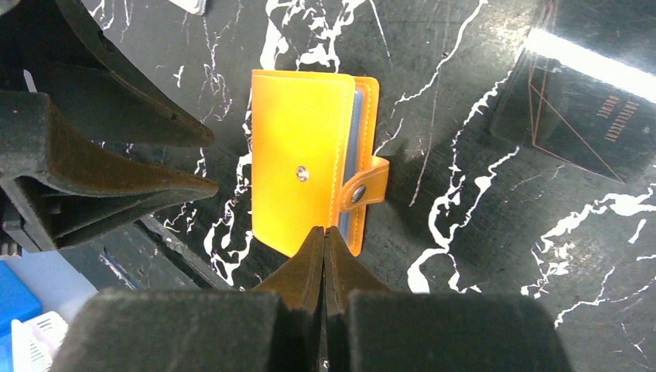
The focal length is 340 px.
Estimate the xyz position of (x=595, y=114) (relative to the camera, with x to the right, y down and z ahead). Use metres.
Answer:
(0.100, -0.028, 0.124)

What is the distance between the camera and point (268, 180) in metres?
0.201

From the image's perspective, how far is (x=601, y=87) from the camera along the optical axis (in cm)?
12.2

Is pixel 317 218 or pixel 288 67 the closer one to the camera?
pixel 317 218

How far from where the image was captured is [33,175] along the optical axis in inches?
3.22

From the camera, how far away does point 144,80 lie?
0.505 ft

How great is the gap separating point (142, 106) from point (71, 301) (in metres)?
0.413

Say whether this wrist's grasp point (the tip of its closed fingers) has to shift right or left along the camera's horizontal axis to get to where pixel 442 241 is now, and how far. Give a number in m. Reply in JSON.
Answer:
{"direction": "right", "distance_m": 0.064}

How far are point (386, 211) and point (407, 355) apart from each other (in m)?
0.166

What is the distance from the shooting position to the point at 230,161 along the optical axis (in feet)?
0.789

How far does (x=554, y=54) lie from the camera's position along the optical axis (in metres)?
0.126

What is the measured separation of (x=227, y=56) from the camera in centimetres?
21.8

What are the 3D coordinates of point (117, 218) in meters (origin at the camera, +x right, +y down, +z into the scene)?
(-0.104, 0.015, 0.164)

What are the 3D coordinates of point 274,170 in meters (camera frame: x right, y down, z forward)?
(-0.032, -0.011, 0.195)

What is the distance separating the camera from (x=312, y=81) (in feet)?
0.535

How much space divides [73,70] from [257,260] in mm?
165

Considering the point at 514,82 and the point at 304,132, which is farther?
the point at 304,132

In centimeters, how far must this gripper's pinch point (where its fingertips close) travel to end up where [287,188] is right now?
5.0

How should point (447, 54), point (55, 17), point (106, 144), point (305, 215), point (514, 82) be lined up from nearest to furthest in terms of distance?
point (55, 17), point (514, 82), point (447, 54), point (305, 215), point (106, 144)

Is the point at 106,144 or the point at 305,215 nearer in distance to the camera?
the point at 305,215

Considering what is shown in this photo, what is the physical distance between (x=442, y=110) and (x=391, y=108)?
1.05 inches

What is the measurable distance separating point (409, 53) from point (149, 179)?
13.4 centimetres

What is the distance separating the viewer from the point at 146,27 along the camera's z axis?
0.246m

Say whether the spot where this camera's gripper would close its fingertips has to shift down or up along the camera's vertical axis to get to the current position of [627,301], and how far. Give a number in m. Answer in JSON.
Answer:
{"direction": "down", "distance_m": 0.032}

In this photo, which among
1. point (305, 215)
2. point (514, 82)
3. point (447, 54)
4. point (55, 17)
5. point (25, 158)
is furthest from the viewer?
point (305, 215)

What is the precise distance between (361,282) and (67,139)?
0.092 meters

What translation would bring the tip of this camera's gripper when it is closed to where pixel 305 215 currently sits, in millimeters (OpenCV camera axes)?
(-11, -5, 35)
